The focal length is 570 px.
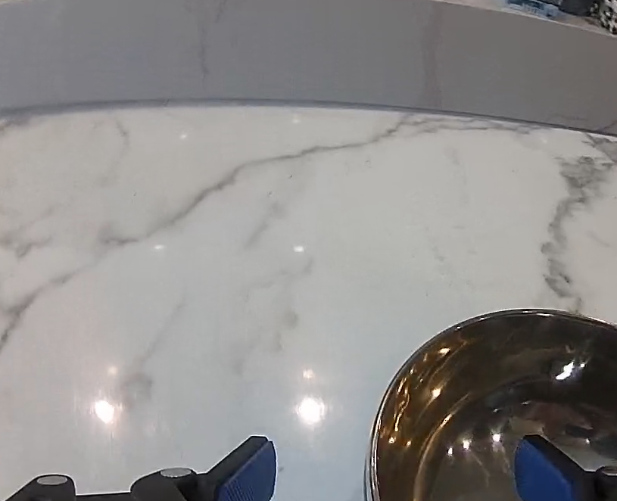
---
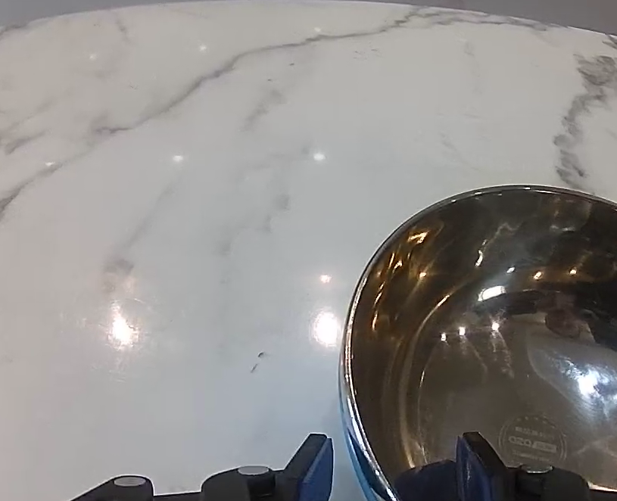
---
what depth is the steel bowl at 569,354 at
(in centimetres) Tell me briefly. 15.8 cm.
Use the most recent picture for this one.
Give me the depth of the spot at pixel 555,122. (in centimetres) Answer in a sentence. It's 32.0 cm away.
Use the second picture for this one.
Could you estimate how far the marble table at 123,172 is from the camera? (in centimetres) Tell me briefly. Approximately 27.4 cm.
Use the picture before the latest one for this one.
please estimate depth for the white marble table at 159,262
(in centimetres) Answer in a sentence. It's roughly 30.1 cm from the lens.
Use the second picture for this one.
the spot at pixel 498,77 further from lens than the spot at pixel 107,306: Yes.
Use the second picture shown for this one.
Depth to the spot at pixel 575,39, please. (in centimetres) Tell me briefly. Looks like 41.2 cm.
